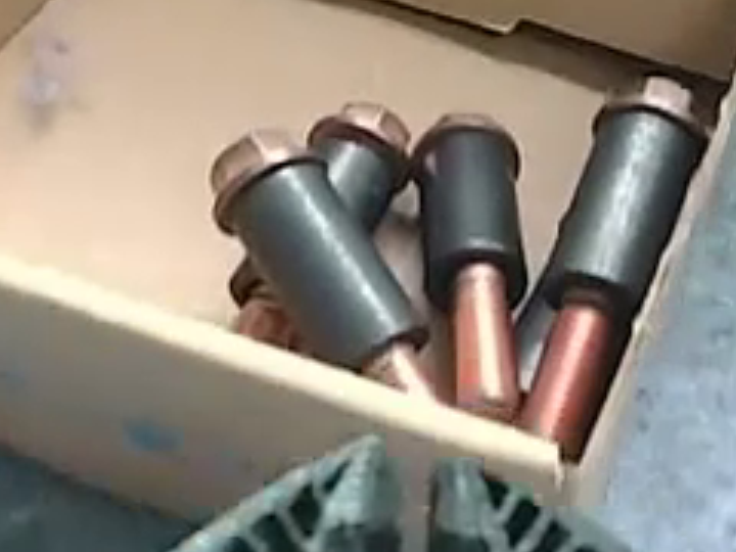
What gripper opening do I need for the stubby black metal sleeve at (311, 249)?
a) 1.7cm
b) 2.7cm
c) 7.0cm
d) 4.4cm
a) 1.7cm
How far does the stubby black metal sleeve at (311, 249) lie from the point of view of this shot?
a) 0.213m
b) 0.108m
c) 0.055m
a) 0.213m
